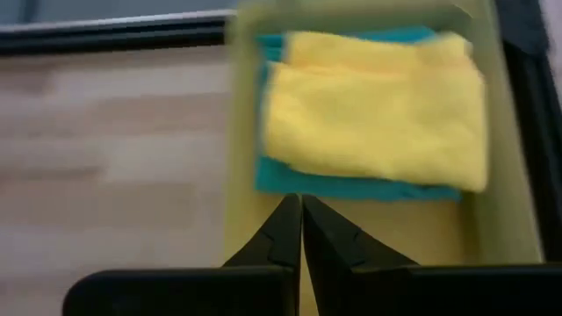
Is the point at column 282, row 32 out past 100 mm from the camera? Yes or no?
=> yes
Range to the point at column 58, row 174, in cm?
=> 27.8 cm
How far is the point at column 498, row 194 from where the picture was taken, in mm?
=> 205 mm
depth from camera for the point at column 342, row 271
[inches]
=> 2.5 in
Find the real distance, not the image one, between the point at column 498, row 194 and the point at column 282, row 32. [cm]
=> 21.1 cm
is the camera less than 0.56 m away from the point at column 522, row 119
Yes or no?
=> yes
